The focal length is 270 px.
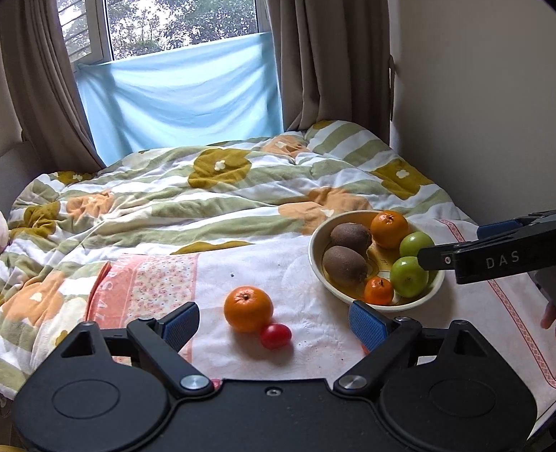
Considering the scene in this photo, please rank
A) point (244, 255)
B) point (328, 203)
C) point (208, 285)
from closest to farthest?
point (208, 285) < point (244, 255) < point (328, 203)

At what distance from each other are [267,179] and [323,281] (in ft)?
2.020

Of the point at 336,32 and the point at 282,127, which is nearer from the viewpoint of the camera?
the point at 336,32

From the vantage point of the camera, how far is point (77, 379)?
0.047 meters

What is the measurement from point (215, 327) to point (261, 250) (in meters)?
0.149

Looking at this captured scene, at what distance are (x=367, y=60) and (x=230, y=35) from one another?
2.405 feet

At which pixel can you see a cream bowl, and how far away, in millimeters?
(316, 246), 375 millimeters

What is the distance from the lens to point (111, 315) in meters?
0.320

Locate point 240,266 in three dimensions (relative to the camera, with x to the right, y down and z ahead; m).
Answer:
(-0.055, 0.060, 0.389)

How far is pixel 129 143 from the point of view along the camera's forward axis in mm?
1364

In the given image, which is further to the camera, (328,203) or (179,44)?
(179,44)

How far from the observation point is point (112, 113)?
124.0cm

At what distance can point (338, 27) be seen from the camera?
975 millimetres

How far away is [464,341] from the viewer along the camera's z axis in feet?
0.253

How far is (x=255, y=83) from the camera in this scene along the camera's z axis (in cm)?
133.2

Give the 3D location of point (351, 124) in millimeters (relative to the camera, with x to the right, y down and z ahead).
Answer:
(327, -456, 1108)

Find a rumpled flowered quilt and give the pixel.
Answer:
(206, 185)

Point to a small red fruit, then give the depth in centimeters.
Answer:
(276,335), 27.2 centimeters

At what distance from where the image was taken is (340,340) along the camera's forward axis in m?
0.283

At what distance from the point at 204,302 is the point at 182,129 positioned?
4.315 feet
